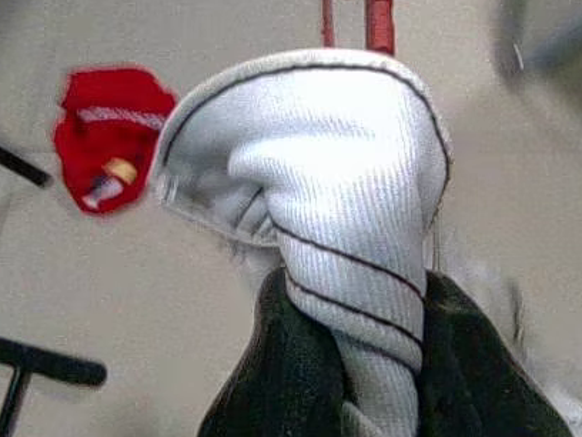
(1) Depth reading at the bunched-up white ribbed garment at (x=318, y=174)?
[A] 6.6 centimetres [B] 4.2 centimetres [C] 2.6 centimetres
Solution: A
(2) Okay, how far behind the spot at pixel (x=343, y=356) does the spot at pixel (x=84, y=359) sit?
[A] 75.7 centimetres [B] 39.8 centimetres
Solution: A
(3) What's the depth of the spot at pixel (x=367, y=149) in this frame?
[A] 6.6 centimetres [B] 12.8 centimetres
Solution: A
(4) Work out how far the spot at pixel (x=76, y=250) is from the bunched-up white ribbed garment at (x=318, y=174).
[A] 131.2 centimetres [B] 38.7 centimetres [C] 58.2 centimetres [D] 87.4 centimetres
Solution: D
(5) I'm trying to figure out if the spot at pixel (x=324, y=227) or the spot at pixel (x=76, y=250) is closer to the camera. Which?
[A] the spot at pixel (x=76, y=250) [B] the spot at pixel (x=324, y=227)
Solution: B
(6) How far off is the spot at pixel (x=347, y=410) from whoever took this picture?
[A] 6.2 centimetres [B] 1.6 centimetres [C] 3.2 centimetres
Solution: A
